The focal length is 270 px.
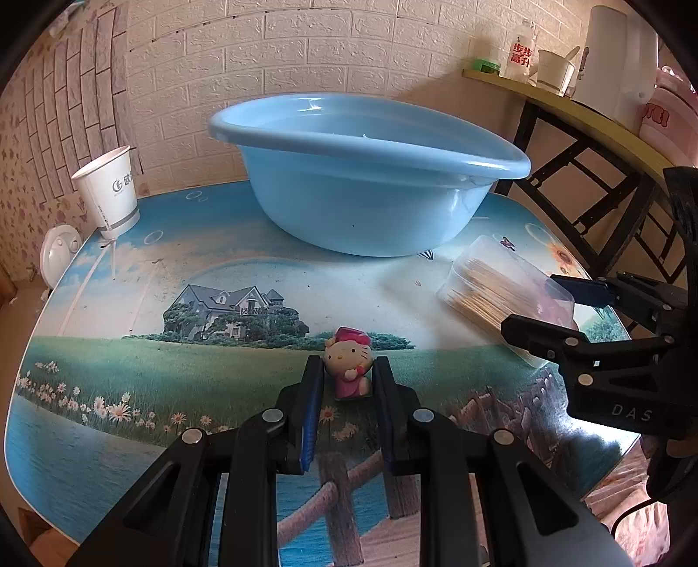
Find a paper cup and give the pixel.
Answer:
(109, 188)

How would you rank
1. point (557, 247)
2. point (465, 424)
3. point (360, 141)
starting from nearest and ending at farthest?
point (360, 141) < point (465, 424) < point (557, 247)

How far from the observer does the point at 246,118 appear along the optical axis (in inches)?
7.33

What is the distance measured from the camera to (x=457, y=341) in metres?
0.150

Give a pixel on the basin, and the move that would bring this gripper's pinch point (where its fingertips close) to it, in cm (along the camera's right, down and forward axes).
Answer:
(362, 205), offset (0.8, -8.4, 0.9)

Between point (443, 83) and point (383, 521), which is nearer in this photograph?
point (383, 521)

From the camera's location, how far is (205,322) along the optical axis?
0.144 m

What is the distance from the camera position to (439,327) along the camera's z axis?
15.6 centimetres

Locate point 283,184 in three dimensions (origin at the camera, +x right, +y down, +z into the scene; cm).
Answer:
(-3.8, -6.5, 14.3)

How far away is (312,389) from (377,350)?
0.059 m

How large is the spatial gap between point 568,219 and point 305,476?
0.640 m

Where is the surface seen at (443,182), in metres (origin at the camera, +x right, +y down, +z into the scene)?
(0.048, -0.058, 0.122)

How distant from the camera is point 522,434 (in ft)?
0.359

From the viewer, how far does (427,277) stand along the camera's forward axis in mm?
187

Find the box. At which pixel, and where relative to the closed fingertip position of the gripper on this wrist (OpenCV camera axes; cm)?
[493,279], offset (10.9, -4.7, 4.9)

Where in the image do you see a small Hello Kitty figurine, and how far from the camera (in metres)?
(349, 367), 0.112 metres

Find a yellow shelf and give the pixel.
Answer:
(567,109)

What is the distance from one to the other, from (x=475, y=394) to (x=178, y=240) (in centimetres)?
24.9

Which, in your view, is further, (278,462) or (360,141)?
(360,141)

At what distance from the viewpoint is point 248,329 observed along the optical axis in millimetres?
144

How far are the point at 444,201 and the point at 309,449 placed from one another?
5.46 inches

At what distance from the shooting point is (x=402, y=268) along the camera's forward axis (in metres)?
0.190
